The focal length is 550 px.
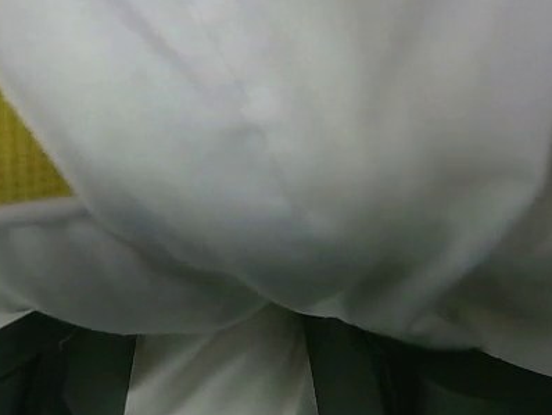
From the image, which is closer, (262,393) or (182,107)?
(182,107)

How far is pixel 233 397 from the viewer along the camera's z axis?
0.408 feet

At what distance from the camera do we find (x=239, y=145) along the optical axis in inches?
2.75

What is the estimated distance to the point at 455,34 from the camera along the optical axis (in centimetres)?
6.8

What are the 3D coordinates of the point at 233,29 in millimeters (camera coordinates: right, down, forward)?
(-5, -21, 64)

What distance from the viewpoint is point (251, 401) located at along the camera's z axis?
4.92 inches

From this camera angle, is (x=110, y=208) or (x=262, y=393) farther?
(x=262, y=393)

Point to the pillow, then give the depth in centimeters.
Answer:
[322, 100], 6.9 centimeters

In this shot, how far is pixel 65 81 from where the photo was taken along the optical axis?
65 mm

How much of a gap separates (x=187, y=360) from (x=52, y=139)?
0.068 metres

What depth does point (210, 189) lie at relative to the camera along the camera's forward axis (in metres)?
0.073

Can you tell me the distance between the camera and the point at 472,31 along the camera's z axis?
2.66 inches

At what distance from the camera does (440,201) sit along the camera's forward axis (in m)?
0.077

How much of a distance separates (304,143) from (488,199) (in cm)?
2.6

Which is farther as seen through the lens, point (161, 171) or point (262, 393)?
point (262, 393)

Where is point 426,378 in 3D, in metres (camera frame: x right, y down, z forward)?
(0.019, 0.021, 0.070)

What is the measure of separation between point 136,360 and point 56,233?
0.050 metres
